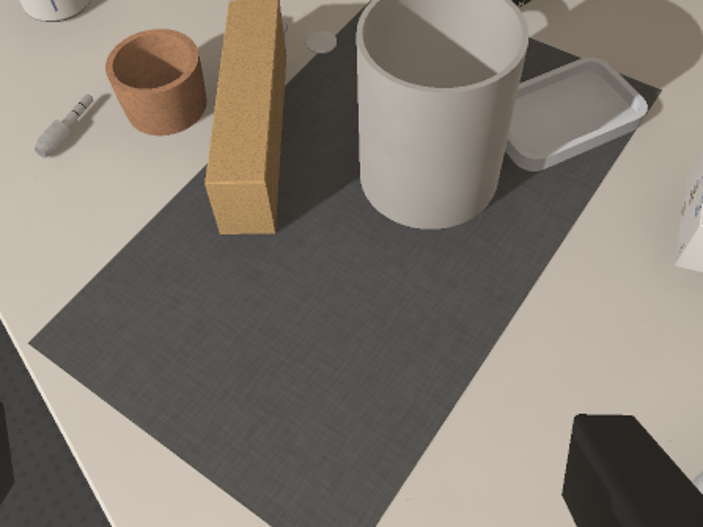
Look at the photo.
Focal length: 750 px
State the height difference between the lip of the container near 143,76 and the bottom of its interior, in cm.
3.3 cm.
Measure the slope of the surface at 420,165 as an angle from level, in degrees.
90 deg.
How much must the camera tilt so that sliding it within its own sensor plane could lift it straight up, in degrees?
57 deg.
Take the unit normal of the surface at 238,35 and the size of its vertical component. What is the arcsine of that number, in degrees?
90 deg.
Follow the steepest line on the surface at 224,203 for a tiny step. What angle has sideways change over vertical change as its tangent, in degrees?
0 deg.
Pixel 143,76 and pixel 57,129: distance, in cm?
6.9 cm.
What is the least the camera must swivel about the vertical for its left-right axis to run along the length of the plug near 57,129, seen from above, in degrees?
64 deg.
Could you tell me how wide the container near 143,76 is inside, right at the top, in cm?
5.0 cm.
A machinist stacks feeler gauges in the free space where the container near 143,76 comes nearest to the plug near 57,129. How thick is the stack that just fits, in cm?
2.1 cm.
